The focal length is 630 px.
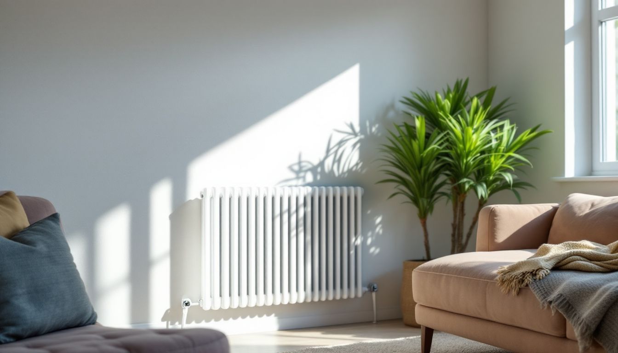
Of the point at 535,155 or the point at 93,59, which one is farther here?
the point at 535,155

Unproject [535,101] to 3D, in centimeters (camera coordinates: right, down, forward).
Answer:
(144, -48, 400)

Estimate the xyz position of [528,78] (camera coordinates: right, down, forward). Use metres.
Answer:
(1.42, -0.63, 4.07)

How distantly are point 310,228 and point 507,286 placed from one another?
154cm

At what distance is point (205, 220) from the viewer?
11.0 feet

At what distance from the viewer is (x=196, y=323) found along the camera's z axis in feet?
11.3

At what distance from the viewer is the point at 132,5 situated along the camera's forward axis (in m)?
3.32

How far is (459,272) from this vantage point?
8.55 feet

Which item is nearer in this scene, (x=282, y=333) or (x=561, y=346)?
(x=561, y=346)

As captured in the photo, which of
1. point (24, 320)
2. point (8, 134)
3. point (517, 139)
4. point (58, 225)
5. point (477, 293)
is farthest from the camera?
point (517, 139)

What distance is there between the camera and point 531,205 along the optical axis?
10.2 ft

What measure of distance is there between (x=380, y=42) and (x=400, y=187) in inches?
37.3

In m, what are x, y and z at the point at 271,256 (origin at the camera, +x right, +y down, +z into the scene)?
(-0.21, 0.45, 3.54)

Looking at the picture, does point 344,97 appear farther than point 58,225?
Yes

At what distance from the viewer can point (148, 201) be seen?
3.34 metres

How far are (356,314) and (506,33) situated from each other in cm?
214

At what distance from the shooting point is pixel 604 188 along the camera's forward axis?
3.50 m

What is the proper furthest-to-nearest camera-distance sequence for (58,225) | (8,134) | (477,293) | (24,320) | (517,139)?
1. (517,139)
2. (8,134)
3. (477,293)
4. (58,225)
5. (24,320)

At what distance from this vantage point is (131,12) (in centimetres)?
332

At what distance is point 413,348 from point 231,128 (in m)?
1.54

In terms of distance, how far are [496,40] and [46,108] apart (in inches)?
116

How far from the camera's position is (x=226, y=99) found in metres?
3.55

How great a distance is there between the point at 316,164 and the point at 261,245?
629 millimetres
